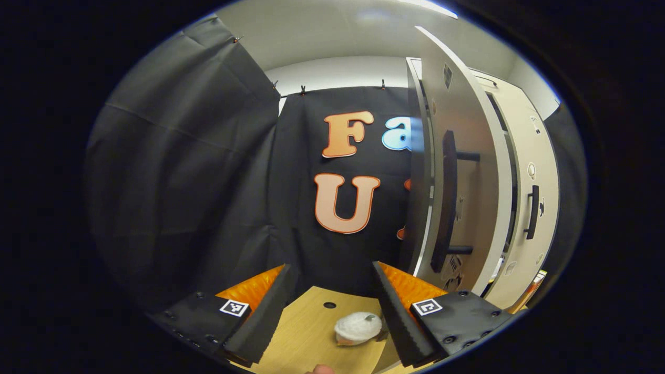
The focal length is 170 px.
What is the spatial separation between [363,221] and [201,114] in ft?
2.806

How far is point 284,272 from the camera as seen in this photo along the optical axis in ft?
0.411

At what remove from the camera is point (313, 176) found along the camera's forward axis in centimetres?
87.6

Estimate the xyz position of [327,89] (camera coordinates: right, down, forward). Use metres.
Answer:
(-0.030, -0.738, 0.947)

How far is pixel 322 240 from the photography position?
83.5 cm

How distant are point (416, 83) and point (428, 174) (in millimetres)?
312

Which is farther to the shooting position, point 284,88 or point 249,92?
point 284,88

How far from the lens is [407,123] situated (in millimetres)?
744

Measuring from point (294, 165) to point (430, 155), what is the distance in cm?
70.5

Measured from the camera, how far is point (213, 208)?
52.3cm

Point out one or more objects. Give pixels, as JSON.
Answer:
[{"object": "table", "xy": [305, 339]}, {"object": "small white lidded cup", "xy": [358, 328]}]

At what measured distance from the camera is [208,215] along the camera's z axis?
0.498 m

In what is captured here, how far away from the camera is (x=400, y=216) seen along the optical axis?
0.710 metres

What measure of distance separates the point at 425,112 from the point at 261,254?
91.3cm

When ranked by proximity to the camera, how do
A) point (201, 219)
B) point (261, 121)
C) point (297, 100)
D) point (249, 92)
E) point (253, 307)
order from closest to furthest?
point (253, 307) → point (201, 219) → point (249, 92) → point (261, 121) → point (297, 100)

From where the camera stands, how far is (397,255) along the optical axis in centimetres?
69.6

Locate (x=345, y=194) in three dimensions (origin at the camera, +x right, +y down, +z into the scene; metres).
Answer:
(0.061, 0.039, 0.804)

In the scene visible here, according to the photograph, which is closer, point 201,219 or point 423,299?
point 423,299
